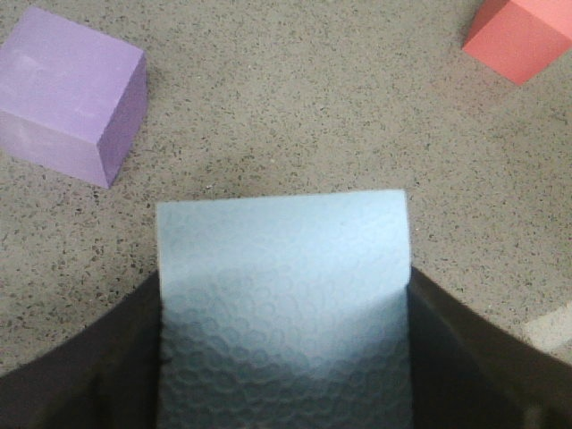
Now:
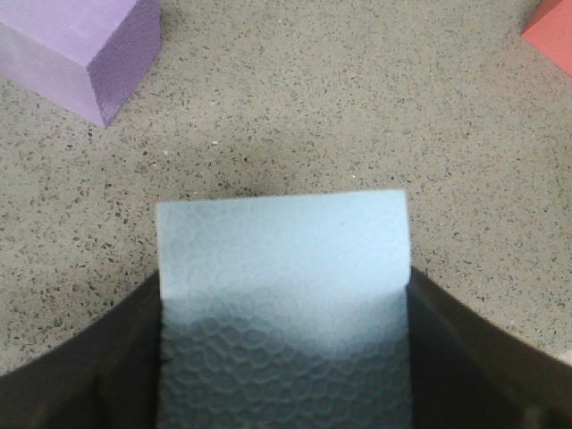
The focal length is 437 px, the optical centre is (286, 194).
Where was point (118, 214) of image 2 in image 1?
[133, 265]
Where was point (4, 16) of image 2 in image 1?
[15, 108]
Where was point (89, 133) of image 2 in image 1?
[95, 195]
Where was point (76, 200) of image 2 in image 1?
[93, 259]
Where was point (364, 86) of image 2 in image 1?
[332, 115]
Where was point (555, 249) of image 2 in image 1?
[517, 236]
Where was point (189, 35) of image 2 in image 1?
[171, 90]
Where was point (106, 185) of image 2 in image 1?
[118, 240]
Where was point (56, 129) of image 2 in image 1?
[64, 196]
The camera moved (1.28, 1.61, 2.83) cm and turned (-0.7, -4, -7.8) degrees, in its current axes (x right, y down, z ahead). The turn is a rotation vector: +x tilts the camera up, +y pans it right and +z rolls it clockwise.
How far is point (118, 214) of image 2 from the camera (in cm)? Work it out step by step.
Same point in image 1: (133, 265)
Lens distortion: small
Corrected for the turn = (133, 265) rotated by (0.7, 4, 7.8) degrees = (159, 239)
Shift in x = 159 - 118 = 41 px
Pixels from centre = 159 - 286 = -127 px
Depth = (focal length * move right - pixels from centre * move ahead) / shift = (437 * 1.28 - (-127) * 2.83) / 41 = (559.36 - (-359.41)) / 41 = 918.77 / 41 = 22.4 cm
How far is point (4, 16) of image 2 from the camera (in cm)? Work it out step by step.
Same point in image 1: (15, 108)
Lens distortion: small
Corrected for the turn = (15, 108) rotated by (0.7, 4, 7.8) degrees = (69, 73)
Shift in x = 69 - 4 = 65 px
Pixels from centre = 69 - 286 = -217 px
Depth = (focal length * move right - pixels from centre * move ahead) / shift = (437 * 1.28 - (-217) * 2.83) / 65 = (559.36 - (-614.11)) / 65 = 1173.47 / 65 = 18.1 cm
